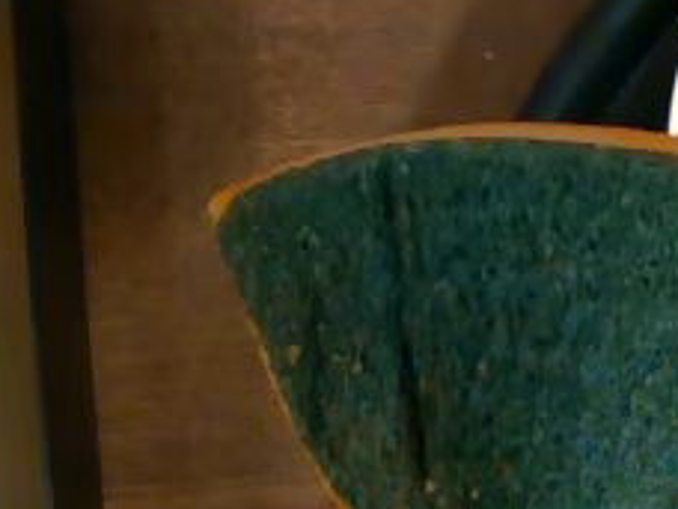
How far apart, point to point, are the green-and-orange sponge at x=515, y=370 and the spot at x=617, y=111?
~0.157 m.
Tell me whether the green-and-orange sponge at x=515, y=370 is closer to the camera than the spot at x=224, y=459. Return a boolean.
True
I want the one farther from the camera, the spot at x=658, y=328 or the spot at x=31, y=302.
The spot at x=31, y=302.
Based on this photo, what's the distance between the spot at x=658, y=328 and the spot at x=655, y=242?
~0.008 m.
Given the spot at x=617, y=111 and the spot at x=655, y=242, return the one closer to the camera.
The spot at x=655, y=242.
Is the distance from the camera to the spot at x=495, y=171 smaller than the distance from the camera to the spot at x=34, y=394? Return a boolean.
True
